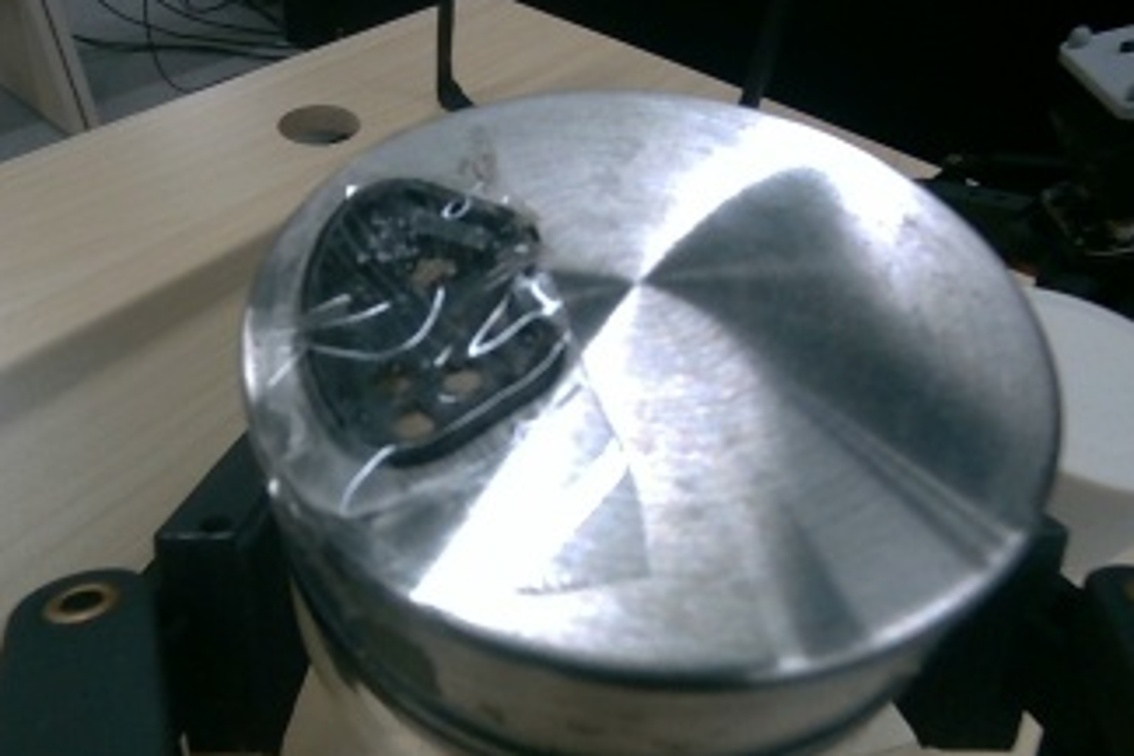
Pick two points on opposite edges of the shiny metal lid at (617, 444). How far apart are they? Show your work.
True size ≈ 6.7 cm
Opposite edges: (253, 444), (1055, 444)
Apparent size = 1055 - 253 = 802 px
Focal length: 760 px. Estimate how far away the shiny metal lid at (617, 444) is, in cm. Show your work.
Distance = focal length * true size / apparent size = 760 * 6.7 / 802 = 6.3 cm
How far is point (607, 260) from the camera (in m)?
0.075
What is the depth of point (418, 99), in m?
0.513
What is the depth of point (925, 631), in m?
0.055
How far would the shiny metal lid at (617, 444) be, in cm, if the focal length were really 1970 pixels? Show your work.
Distance = focal length * true size / apparent size = 1970 * 6.7 / 802 = 16.5 cm
